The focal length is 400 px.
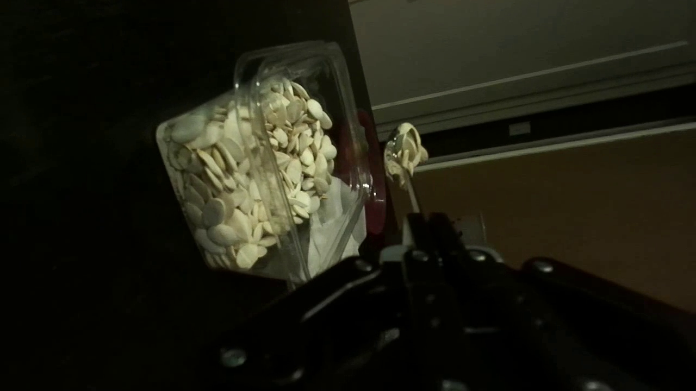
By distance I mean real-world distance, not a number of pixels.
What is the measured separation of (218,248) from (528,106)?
2367mm

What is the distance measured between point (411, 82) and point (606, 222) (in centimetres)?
140.1

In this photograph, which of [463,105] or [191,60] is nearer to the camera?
[191,60]

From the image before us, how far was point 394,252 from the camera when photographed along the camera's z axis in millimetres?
139

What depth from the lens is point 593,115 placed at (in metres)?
2.254

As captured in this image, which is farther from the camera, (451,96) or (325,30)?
(451,96)

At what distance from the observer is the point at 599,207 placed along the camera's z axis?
1.084m

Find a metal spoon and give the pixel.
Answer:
[414,199]

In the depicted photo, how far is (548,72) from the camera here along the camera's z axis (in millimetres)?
2099

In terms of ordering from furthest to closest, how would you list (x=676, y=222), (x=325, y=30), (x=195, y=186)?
1. (x=676, y=222)
2. (x=325, y=30)
3. (x=195, y=186)

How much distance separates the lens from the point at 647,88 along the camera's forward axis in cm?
211.9

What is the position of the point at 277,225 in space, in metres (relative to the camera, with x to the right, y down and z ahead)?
(-0.044, 0.017, 0.240)

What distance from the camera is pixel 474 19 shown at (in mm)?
1909

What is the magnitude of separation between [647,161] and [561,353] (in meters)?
1.449

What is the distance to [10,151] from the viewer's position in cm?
14.4

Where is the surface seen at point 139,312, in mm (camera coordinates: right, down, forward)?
(-100, 55, 189)

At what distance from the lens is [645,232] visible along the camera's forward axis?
938 mm

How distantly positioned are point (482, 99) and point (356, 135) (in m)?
1.867
